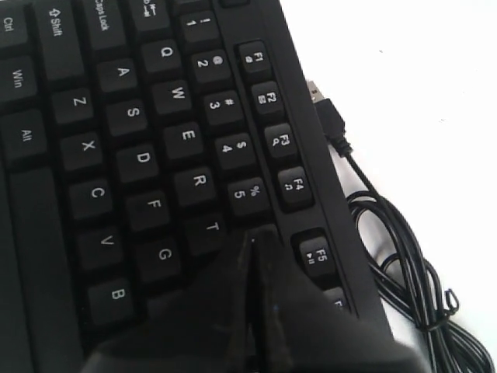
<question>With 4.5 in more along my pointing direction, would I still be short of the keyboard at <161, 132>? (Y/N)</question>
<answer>N</answer>
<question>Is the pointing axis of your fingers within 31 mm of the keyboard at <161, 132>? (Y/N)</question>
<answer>N</answer>
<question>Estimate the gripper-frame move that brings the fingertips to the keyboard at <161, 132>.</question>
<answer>1.4 in to the left, 1.4 in up and 1.9 in forward</answer>
